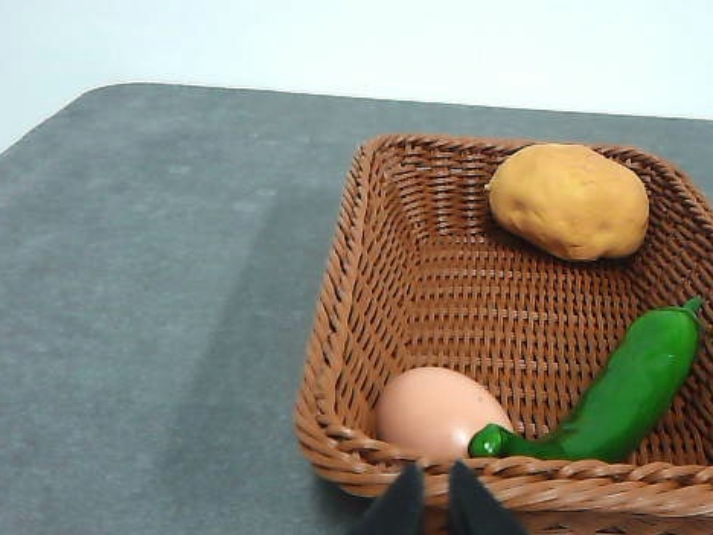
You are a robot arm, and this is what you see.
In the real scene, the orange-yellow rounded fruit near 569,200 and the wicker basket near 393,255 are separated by 10.0 centimeters, point to point.
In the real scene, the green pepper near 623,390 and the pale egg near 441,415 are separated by 8.0 centimeters, point to point.
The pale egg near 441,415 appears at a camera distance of 24.1 centimeters.
